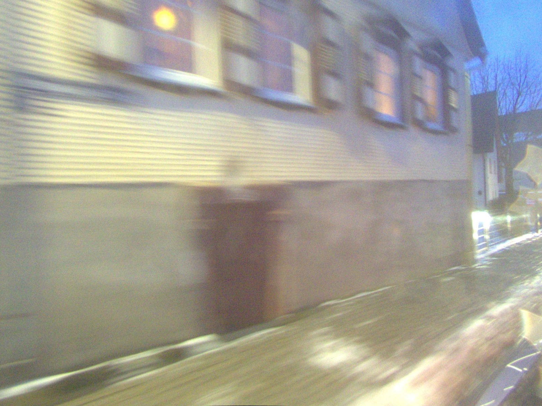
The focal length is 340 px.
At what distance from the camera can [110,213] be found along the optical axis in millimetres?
2870

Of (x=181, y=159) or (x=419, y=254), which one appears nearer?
(x=181, y=159)

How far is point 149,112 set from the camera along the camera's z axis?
314cm

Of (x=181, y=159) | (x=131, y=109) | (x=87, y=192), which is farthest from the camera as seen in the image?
(x=181, y=159)

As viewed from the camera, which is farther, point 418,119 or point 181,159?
point 418,119

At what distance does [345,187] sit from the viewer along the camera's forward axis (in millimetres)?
4943

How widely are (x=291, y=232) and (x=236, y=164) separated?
44.4 inches

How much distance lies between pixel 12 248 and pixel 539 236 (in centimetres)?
1516

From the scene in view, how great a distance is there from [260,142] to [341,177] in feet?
4.97

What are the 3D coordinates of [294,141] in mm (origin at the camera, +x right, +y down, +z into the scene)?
(297, -765, 4381)

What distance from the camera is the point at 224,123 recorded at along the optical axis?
145 inches

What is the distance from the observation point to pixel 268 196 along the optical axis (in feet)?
13.3

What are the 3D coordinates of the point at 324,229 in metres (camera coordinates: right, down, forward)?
(0.73, 0.35, 4.66)

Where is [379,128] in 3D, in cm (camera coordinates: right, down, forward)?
(175, -117, 556)

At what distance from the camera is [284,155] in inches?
167

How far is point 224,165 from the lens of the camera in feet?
12.0

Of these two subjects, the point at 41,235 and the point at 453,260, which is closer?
the point at 41,235

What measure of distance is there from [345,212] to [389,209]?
1143mm

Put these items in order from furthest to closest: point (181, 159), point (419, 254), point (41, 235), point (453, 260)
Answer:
1. point (453, 260)
2. point (419, 254)
3. point (181, 159)
4. point (41, 235)

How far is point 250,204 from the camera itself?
4007mm

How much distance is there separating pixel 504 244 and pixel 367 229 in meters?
7.49

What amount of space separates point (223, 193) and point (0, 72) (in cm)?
212

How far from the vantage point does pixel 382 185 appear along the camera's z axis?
18.2ft
